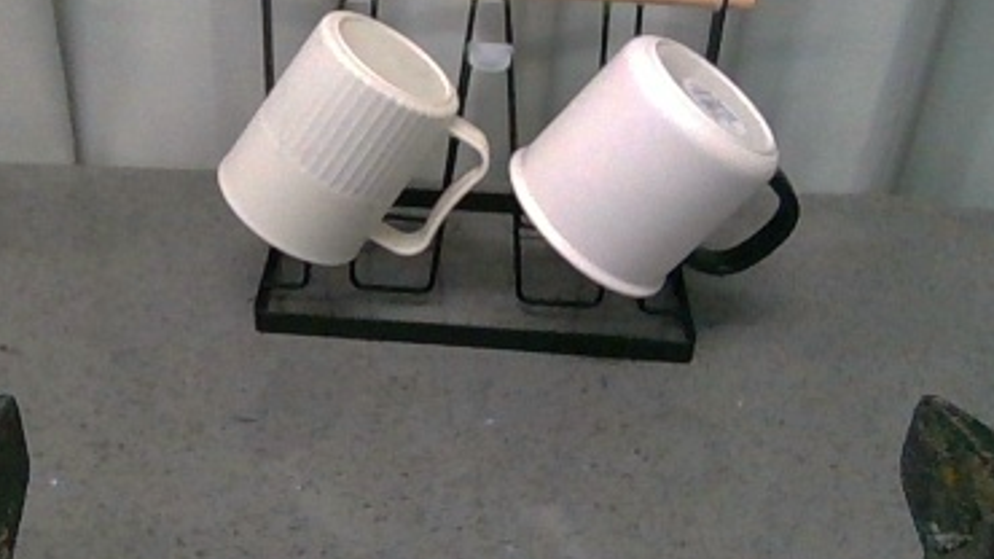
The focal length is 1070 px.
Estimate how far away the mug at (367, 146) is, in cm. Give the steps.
Actual size: about 11.4 cm
Opposite edges: (292, 253), (430, 57)
Size in the image = sqrt((430 - 292)^2 + (253 - 57)^2) = 240 px
Depth = focal length * actual size / size in the image = 1070 * 11.4 / 240 = 50.8 cm
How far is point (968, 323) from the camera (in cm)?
56.1
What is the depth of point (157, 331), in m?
0.555
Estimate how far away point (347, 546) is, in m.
0.437
